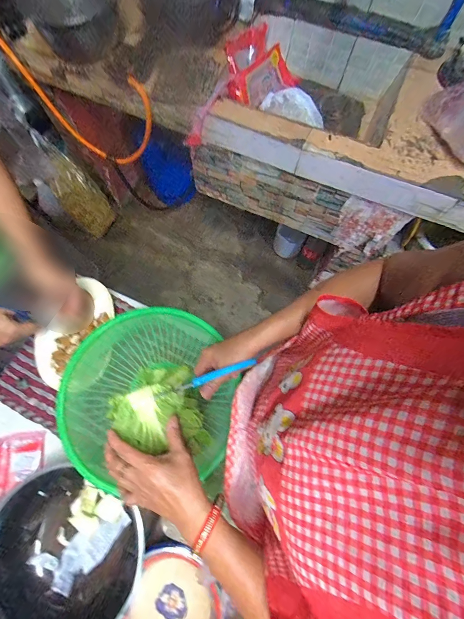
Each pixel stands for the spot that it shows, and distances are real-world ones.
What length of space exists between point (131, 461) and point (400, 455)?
0.30 meters

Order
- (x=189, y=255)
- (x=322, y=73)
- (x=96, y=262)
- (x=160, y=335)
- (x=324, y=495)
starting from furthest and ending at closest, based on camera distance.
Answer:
(x=189, y=255) > (x=96, y=262) > (x=322, y=73) > (x=160, y=335) > (x=324, y=495)

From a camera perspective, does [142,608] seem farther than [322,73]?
No

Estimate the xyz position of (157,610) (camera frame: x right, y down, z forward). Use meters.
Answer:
(-0.192, 0.770, 0.667)

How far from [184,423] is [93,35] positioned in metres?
1.04

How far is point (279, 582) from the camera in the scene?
10.57 inches

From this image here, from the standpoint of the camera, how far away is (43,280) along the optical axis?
22.10 inches

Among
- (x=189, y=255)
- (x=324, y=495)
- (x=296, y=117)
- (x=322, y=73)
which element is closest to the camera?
(x=324, y=495)

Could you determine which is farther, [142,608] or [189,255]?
[189,255]

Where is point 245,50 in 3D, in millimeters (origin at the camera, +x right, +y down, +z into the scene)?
(38, -829, 956)

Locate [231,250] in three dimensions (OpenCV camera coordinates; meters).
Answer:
(-0.009, -0.320, 1.593)

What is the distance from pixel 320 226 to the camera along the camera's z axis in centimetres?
104.8

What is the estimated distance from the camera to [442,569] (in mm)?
149

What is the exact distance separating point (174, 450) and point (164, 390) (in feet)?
0.27

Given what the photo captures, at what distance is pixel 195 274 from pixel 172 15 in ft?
3.03

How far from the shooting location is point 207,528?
12.28 inches

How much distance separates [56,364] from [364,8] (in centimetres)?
134.2

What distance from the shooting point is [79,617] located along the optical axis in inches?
18.62

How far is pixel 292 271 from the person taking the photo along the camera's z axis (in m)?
1.49

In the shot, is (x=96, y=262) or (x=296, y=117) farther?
(x=96, y=262)

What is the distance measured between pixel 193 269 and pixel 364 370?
1.33 metres

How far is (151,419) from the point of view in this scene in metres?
0.39

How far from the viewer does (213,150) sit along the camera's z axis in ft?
3.03
